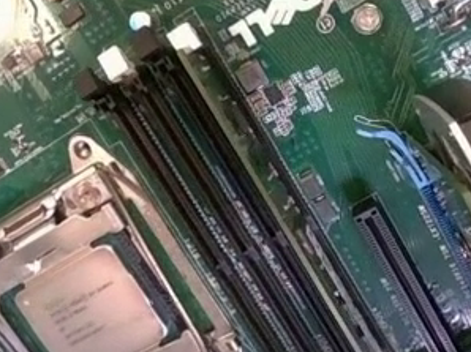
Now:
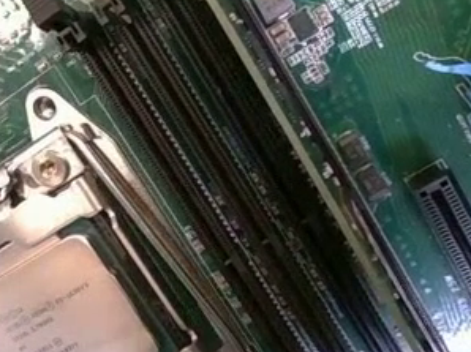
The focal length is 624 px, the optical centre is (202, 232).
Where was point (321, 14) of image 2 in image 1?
[287, 87]
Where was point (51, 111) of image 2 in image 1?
[87, 152]
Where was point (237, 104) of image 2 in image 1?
[225, 152]
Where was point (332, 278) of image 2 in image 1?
[296, 279]
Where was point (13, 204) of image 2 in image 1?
[57, 221]
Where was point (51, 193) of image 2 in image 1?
[86, 214]
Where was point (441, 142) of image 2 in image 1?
[376, 180]
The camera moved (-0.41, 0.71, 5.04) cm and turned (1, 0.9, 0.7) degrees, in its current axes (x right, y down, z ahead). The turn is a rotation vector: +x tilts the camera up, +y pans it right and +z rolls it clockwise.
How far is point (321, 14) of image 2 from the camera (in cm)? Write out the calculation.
In image 1: (287, 87)
Lens distortion: small
Corrected for the turn = (287, 87) rotated by (-1, -0.9, -0.7) degrees = (275, 98)
Shift in y = 98 − 14 = 84 px
Pixels from centre = 98 − 232 = -134 px
Depth = (focal length × move down − pixels from centre × move ahead) / shift = (624 × 0.71 − (-134) × 5.04) / 84 = (443.04 − (-675.36)) / 84 = 1118.4 / 84 = 13.3 cm
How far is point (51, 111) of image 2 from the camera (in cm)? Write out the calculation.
In image 1: (87, 152)
Lens distortion: small
Corrected for the turn = (87, 152) rotated by (-1, -0.9, -0.7) degrees = (76, 164)
Shift in y = 164 − 111 = 53 px
Pixels from centre = 164 − 232 = -68 px
Depth = (focal length × move down − pixels from centre × move ahead) / shift = (624 × 0.71 − (-68) × 5.04) / 53 = (443.04 − (-342.72)) / 53 = 785.76 / 53 = 14.8 cm
